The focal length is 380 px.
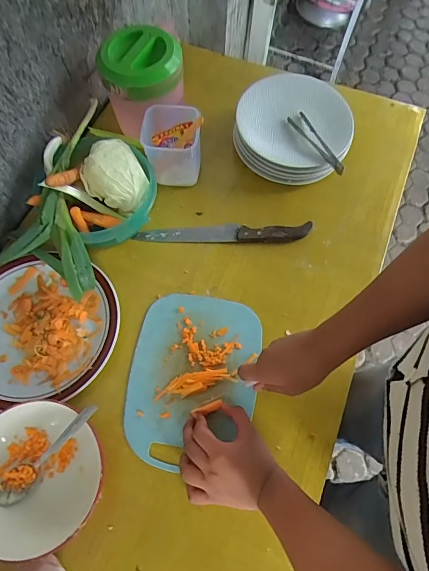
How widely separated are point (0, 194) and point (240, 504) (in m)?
0.579

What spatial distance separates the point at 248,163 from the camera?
668mm

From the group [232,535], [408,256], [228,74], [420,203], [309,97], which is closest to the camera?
[408,256]

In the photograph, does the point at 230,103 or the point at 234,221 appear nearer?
the point at 234,221

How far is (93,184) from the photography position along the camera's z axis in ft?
1.884

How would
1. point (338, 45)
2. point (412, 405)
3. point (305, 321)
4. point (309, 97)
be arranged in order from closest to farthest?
point (412, 405) → point (305, 321) → point (309, 97) → point (338, 45)

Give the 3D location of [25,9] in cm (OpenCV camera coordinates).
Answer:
(-26.3, -38.3, 52.7)

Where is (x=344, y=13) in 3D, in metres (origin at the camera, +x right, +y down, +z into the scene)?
(0.592, -1.237, 1.723)

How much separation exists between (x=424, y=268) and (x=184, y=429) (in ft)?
1.162

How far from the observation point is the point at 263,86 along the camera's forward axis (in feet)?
2.202

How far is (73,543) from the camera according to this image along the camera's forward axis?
469mm

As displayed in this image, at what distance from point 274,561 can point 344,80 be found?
6.409 ft

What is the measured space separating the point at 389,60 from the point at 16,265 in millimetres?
2015

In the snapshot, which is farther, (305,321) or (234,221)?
(234,221)

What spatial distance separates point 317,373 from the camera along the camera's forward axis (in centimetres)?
46.4

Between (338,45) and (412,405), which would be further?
(338,45)

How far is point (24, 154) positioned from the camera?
0.627 meters

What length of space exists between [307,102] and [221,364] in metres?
0.476

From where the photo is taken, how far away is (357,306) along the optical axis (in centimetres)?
44.4

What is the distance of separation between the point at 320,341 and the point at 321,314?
0.446 ft

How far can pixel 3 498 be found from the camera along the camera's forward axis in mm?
481

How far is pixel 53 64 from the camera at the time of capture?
0.613m

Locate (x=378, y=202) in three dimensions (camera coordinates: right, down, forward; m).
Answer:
(0.289, -0.146, 0.670)
